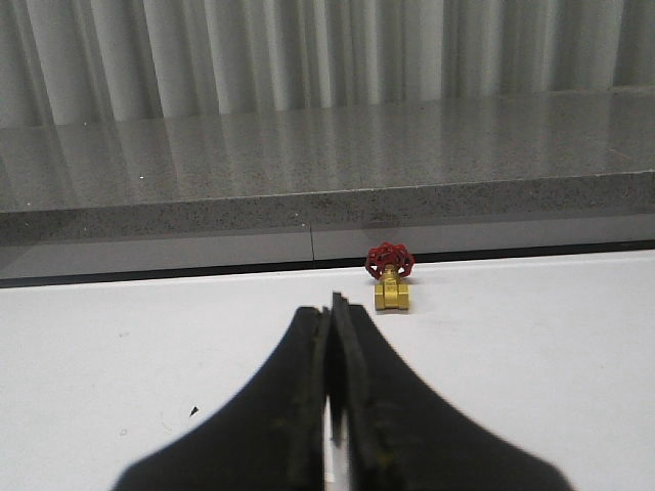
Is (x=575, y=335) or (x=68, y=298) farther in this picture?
(x=68, y=298)

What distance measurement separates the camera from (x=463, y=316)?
482mm

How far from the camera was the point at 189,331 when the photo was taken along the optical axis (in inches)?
19.48

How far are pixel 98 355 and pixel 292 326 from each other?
42.6 cm

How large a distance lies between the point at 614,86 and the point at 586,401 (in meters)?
0.904

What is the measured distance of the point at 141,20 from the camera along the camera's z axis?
1.048 meters

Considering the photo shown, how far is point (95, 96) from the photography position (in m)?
1.118

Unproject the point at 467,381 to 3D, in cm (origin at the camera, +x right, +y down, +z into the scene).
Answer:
(10.9, 12.5, 39.8)

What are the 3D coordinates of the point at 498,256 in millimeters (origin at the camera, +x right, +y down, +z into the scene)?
(200, 39, 591)

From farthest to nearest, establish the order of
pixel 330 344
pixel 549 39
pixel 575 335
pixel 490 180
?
1. pixel 549 39
2. pixel 490 180
3. pixel 575 335
4. pixel 330 344

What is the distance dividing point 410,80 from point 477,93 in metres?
0.144

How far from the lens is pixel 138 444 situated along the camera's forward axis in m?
0.363

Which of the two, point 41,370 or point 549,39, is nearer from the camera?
point 41,370

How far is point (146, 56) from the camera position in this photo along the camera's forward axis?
3.522 feet

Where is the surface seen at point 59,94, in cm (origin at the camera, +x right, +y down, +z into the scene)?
(-57.1, -27.3, 107.7)

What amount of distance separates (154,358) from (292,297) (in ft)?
0.495

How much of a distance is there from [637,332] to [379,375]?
1.442 ft

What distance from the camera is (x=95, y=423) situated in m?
0.387

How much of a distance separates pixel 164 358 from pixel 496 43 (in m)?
0.890

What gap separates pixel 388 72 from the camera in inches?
41.01

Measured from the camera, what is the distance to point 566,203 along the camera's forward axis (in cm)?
55.2

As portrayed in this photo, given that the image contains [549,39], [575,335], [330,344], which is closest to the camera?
[330,344]

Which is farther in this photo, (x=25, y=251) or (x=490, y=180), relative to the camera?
(x=25, y=251)
